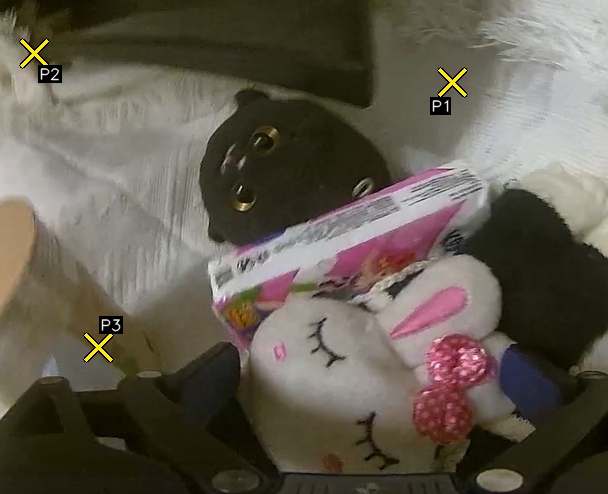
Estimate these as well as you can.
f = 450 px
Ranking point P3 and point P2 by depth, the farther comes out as point P2.
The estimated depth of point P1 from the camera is 19.2 cm.
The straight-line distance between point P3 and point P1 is 18.8 cm.
